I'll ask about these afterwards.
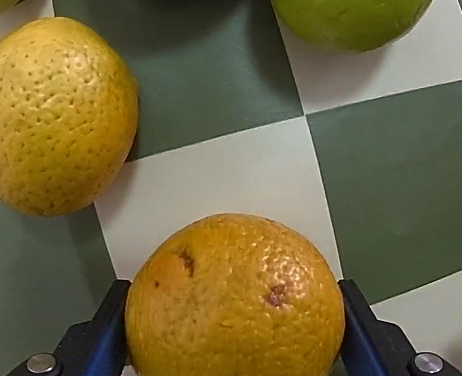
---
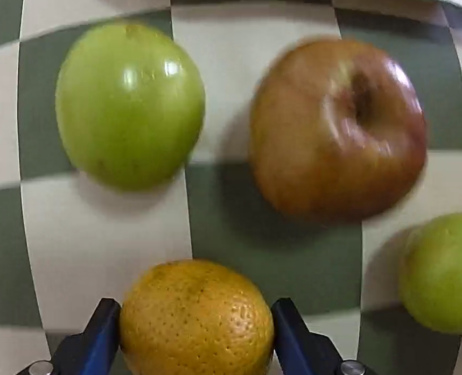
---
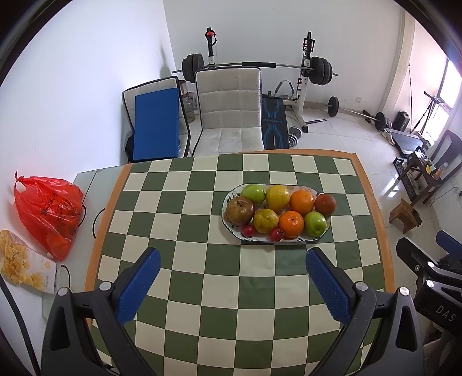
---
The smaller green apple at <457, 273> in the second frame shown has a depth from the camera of 10.0cm.
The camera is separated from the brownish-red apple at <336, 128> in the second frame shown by 8.8cm.
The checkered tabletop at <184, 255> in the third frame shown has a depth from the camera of 39.8cm.
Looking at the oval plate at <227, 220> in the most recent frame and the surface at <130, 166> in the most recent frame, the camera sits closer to the oval plate at <227, 220> in the most recent frame.
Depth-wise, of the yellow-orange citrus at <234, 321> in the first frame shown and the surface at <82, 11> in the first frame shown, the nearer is the yellow-orange citrus at <234, 321> in the first frame shown.
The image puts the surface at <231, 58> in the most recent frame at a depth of 156.6cm.
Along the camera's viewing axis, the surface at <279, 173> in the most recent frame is 51.8cm out.
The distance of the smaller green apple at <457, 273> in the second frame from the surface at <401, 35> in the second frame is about 12.1cm.
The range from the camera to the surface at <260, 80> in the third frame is 88.5cm.
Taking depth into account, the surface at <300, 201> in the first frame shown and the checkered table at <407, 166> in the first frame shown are 4.0cm apart.
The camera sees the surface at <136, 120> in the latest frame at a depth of 91.2cm.
